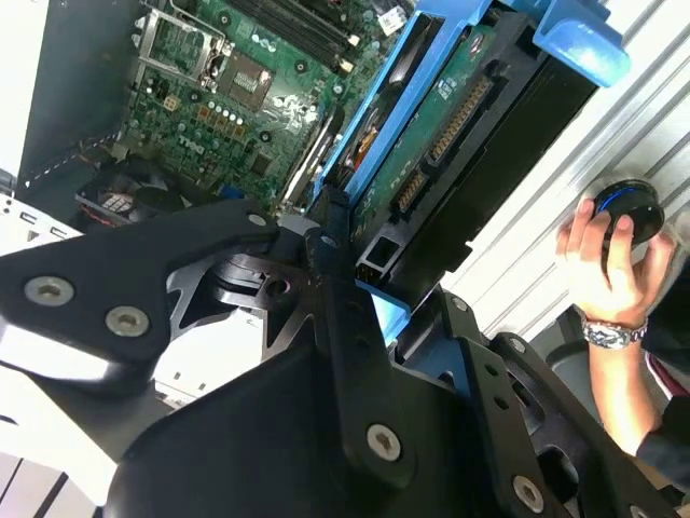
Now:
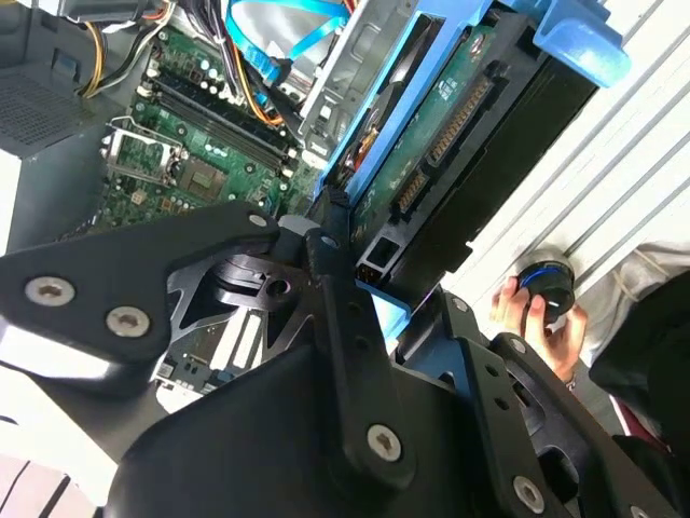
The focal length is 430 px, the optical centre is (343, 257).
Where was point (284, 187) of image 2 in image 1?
[338, 89]
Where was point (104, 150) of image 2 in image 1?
[136, 36]
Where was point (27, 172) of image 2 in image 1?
[54, 20]
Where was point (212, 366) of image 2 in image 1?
hidden
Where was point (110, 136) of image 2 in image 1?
[144, 18]
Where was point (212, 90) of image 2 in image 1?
out of view
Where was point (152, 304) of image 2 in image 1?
on the gripper
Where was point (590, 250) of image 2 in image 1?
[675, 171]
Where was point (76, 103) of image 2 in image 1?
out of view
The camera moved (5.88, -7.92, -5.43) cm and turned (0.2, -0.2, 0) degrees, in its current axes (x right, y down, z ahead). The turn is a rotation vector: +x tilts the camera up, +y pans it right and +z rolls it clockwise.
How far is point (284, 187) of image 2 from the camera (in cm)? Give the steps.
In image 1: (338, 89)
Lens distortion: small
Without the rotation = (338, 89) rotated by (-0.2, 0.2, 0) degrees = (340, 91)
Parallax in y = 91 - 187 = -96 px
Pixels from centre = 91 - 257 = -166 px
Depth = (focal length * move down - pixels from centre * move ahead) / parallax = (430 * (-7.92) - (-166) * (-5.43)) / (-96) = (-3405.6 - 901.38) / (-96) = -4306.98 / (-96) = 44.9 cm
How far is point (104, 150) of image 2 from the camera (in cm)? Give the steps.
In image 1: (136, 36)
Lens distortion: small
Without the rotation = (136, 36) rotated by (-0.2, 0.2, 0) degrees = (138, 38)
Parallax in y = 38 - 150 = -112 px
Pixels from centre = 38 - 257 = -219 px
Depth = (focal length * move down - pixels from centre * move ahead) / parallax = (430 * (-7.92) - (-219) * (-5.43)) / (-112) = (-3405.6 - 1189.17) / (-112) = -4594.77 / (-112) = 41.0 cm
